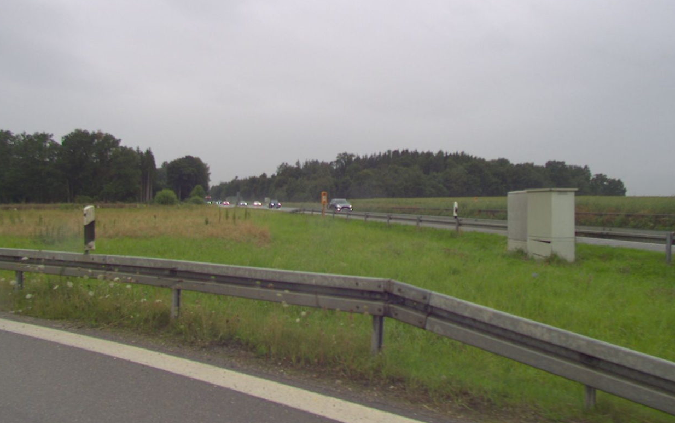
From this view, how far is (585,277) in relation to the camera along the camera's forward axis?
9.93m

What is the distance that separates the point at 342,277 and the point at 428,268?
2.42 meters

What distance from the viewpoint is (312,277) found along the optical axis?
9.17 meters

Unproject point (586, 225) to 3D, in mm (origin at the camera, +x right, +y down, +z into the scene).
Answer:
(6551, 354, 14639)

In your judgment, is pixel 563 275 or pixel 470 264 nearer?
pixel 563 275

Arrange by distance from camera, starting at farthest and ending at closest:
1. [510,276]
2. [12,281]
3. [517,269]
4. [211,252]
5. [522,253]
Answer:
[522,253] > [211,252] > [517,269] > [510,276] > [12,281]

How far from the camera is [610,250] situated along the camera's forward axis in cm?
1329

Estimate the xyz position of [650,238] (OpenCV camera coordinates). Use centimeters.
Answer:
(709, 58, 1268)

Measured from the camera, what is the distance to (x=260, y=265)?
399 inches

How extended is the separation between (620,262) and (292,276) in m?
7.84

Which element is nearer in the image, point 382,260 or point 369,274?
point 369,274

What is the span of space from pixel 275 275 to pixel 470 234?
13786 mm

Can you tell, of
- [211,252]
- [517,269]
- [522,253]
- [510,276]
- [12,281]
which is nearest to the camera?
[12,281]

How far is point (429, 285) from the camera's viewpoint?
29.4 feet

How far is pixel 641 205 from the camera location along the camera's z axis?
1183 inches

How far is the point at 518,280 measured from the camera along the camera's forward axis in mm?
8867

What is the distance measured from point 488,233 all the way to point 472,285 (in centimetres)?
1275

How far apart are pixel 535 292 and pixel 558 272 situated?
238 centimetres

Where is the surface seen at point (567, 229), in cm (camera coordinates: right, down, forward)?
(528, 39, 1278)

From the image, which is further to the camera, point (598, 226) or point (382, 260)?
point (598, 226)

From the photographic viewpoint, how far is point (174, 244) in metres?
15.2

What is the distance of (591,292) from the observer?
7.87 meters

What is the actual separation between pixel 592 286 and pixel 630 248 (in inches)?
243
